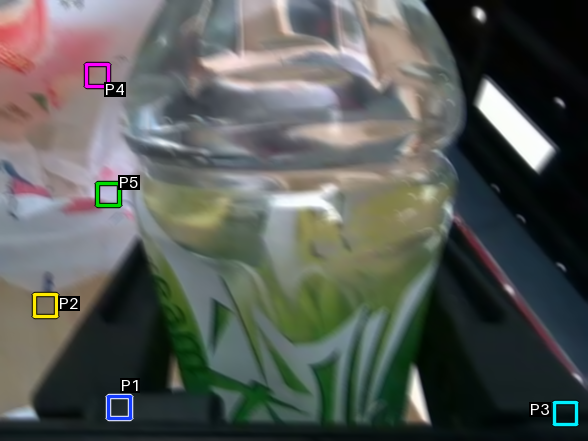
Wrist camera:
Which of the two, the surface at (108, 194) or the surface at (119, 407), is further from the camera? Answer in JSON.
{"answer": "surface at (108, 194)"}
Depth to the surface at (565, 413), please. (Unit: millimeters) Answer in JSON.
{"answer_mm": 65}
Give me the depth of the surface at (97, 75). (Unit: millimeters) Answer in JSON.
{"answer_mm": 258}
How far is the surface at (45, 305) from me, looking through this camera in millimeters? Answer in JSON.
{"answer_mm": 223}
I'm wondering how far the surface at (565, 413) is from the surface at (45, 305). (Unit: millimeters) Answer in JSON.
{"answer_mm": 247}
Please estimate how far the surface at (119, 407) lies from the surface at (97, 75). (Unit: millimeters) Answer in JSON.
{"answer_mm": 258}
